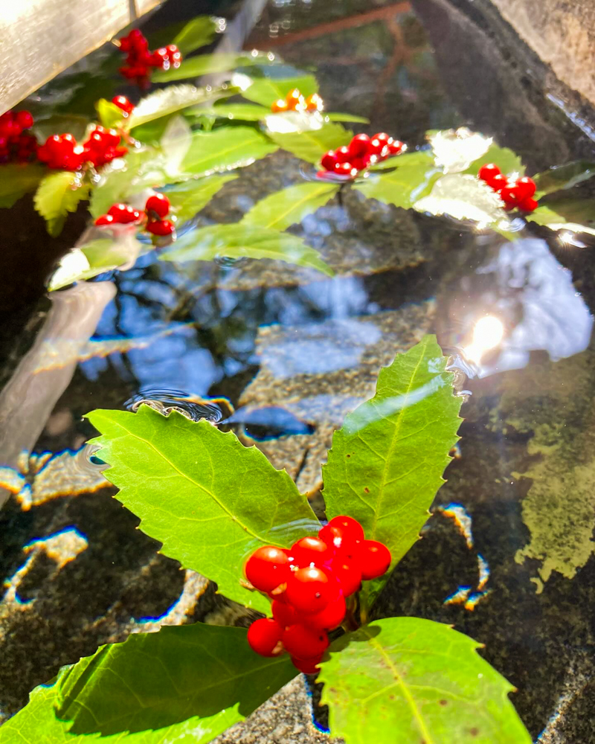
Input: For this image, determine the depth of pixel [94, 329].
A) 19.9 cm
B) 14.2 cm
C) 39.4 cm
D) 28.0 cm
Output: A
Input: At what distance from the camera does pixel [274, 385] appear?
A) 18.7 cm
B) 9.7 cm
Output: A
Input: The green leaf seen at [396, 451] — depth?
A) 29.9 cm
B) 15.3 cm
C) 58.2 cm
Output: B
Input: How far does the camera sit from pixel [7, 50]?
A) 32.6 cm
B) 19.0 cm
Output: B
